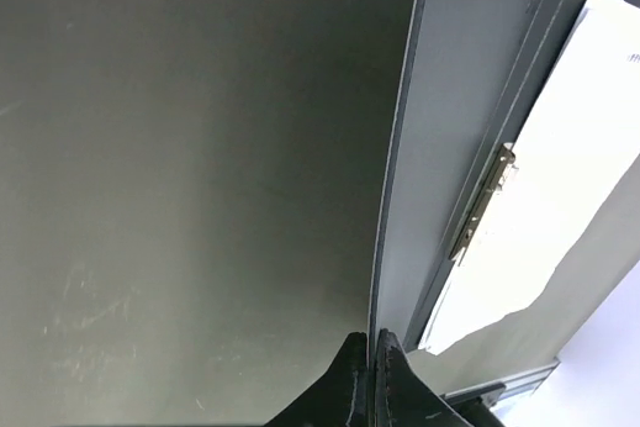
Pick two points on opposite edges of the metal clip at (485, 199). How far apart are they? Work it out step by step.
Physical size ≈ 9.8 cm
Endpoints: (457, 261), (509, 148)
Size in the image = √((509 − 457)² + (261 − 148)²) = 124 px
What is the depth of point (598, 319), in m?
0.851
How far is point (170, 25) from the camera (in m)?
0.160
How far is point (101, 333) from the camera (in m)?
0.229
